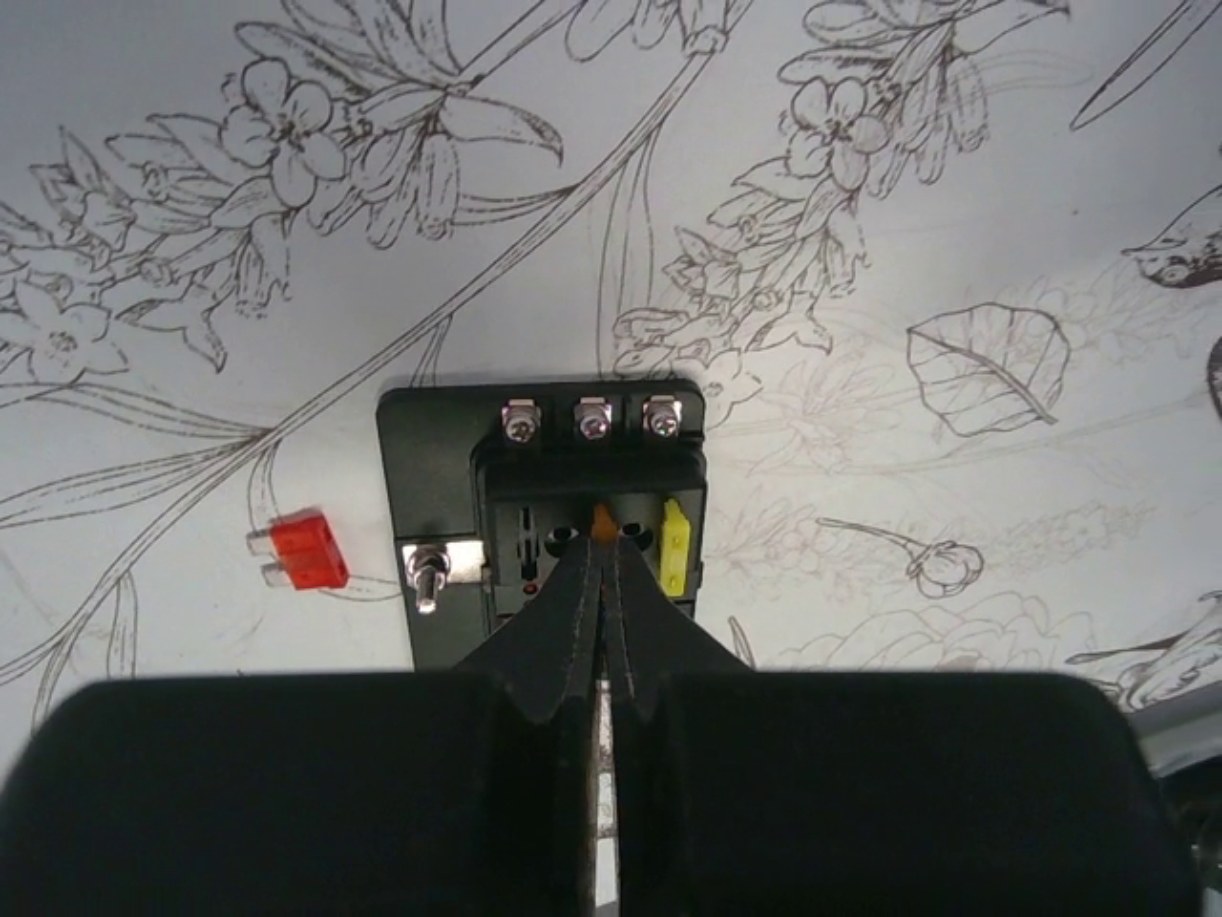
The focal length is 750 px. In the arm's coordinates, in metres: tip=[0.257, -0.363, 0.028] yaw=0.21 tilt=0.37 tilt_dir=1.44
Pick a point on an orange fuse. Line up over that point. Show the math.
Orange fuse: at (602, 520)
Going straight down, the gripper lands at: (575, 521)
Error right in the picture ~ 0.005 m
Error up in the picture ~ 0.002 m
Picture right, in the arm's axes = (cos(yaw), sin(yaw)) = (cos(0.21), sin(0.21)) = (0.978, 0.208)
Picture up, in the arm's axes = (-sin(yaw), cos(yaw)) = (-0.208, 0.978)
Move = error right * picture right + error up * picture up = 0.005 * (0.978, 0.208) + 0.002 * (-0.208, 0.978) = (0.004, 0.003) m
Target = tip + move = (0.257, -0.363) + (0.004, 0.003) = (0.261, -0.360) m
Length of the move = sqrt(0.004**2 + 0.003**2) = 0.005 m
Lined up before the move (within 0.02 m)? 0.005 < 0.02, so yes
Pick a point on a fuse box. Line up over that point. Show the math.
Fuse box: at (440, 459)
Going straight down, the gripper lands at: (575, 521)
Error right in the picture ~ -0.029 m
Error up in the picture ~ 0.009 m
Picture right, in the arm's axes = (cos(yaw), sin(yaw)) = (cos(0.21), sin(0.21)) = (0.978, 0.208)
Picture up, in the arm's axes = (-sin(yaw), cos(yaw)) = (-0.208, 0.978)
Move = error right * picture right + error up * picture up = -0.029 * (0.978, 0.208) + 0.009 * (-0.208, 0.978) = (-0.030, 0.003) m
Target = tip + move = (0.257, -0.363) + (-0.030, 0.003) = (0.227, -0.360) m
Length of the move = sqrt((-0.030)**2 + 0.003**2) = 0.030 m
Lined up before the move (within 0.02 m)? 0.030 >= 0.02, so no
